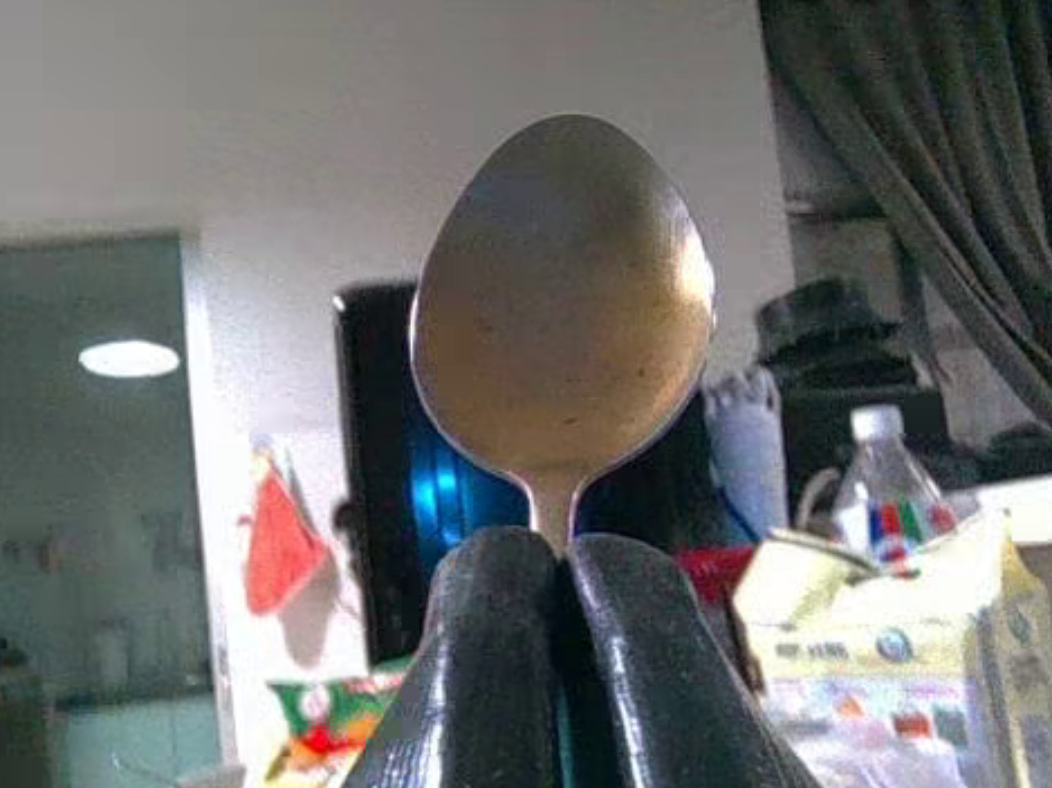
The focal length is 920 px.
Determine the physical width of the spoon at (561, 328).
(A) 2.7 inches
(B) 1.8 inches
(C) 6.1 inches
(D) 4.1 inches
B
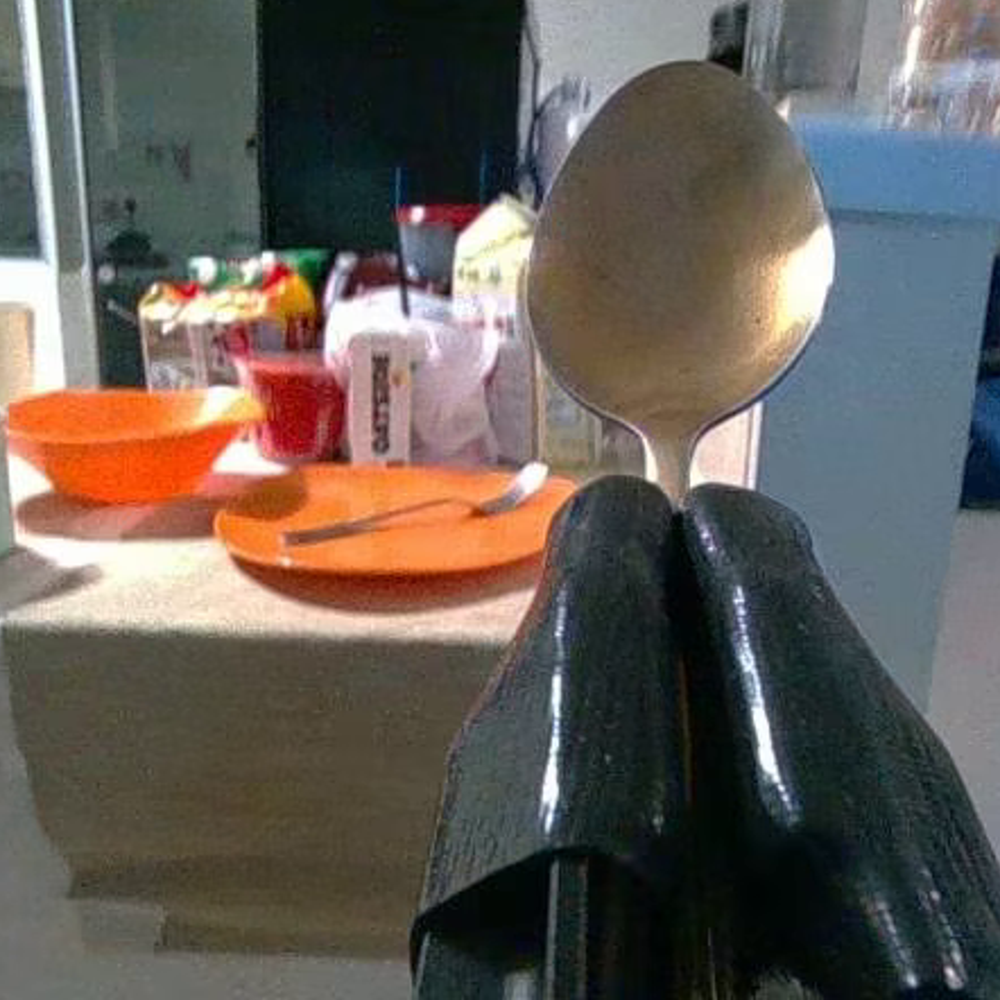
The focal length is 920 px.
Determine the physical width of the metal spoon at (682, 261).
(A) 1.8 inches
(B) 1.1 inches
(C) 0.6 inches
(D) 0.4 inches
A
